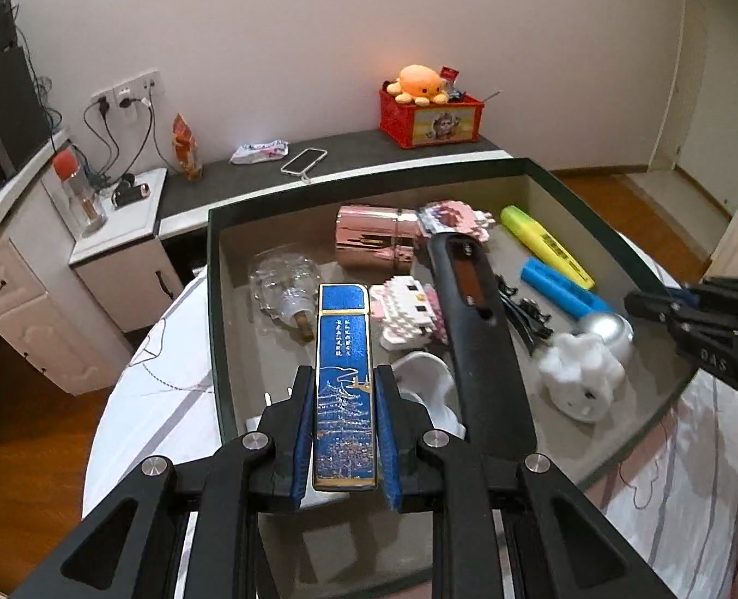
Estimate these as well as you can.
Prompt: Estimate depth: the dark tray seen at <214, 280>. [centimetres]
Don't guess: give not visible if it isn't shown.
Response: approximately 17.5 cm

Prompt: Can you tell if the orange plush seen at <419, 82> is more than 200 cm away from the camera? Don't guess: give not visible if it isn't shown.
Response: no

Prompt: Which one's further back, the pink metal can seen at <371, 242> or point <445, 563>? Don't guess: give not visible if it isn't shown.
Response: the pink metal can seen at <371, 242>

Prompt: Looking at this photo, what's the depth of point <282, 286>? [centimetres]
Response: approximately 20.3 cm

